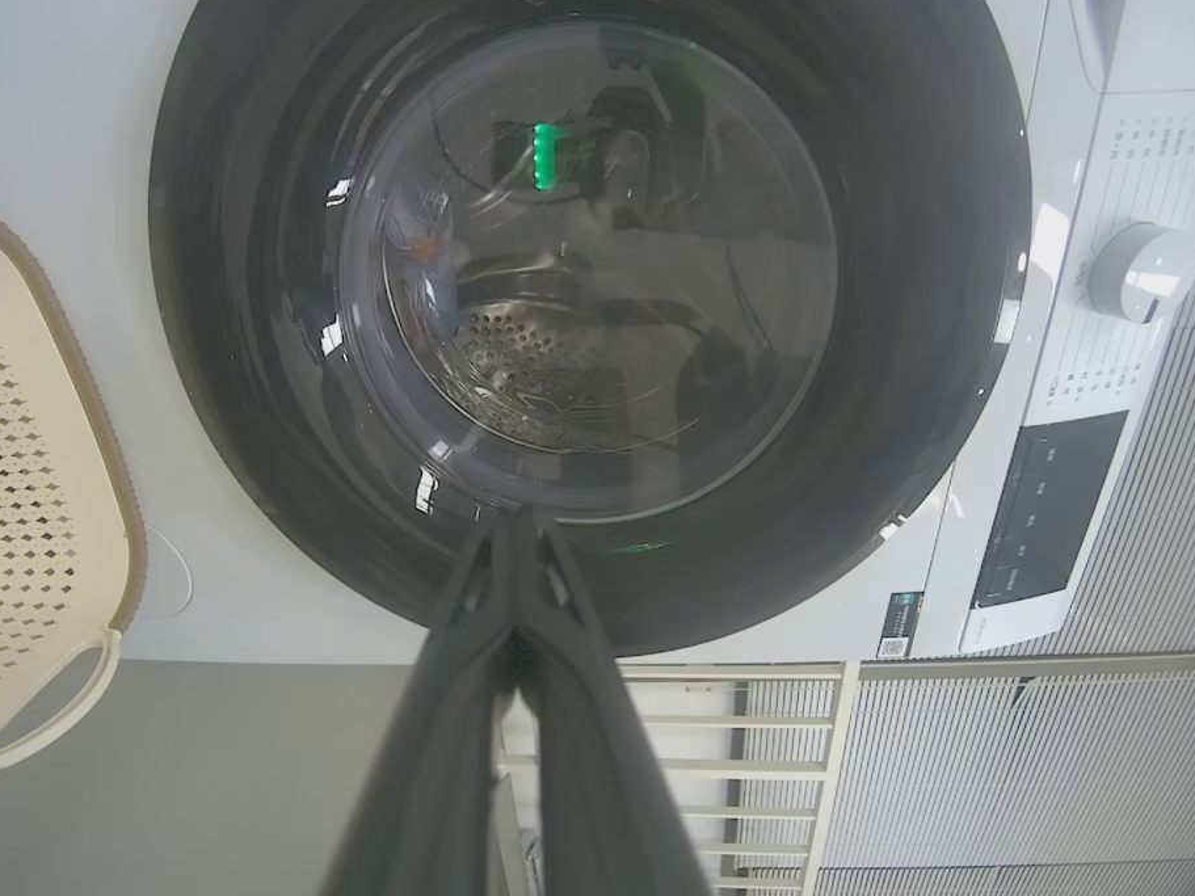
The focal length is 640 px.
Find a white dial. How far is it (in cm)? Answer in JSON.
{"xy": [1141, 277], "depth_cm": 33.4}
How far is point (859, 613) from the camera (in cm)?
45.6
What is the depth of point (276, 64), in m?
0.321
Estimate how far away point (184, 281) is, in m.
0.364
